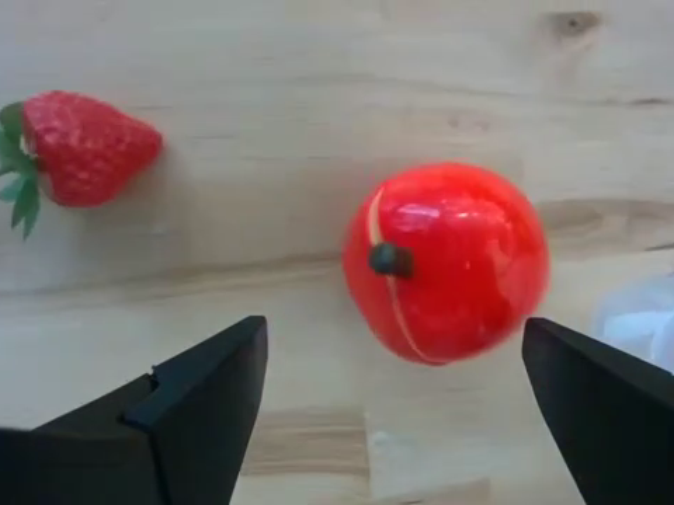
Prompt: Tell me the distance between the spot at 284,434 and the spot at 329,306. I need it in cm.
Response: approximately 5.3 centimeters

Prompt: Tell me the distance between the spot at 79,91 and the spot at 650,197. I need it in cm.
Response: approximately 20.4 centimeters

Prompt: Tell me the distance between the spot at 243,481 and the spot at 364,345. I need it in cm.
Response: approximately 7.1 centimeters

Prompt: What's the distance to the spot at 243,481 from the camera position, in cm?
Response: approximately 17.5 centimeters

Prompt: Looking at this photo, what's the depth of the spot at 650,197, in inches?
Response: approximately 6.6 inches

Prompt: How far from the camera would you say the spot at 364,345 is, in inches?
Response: approximately 6.6 inches

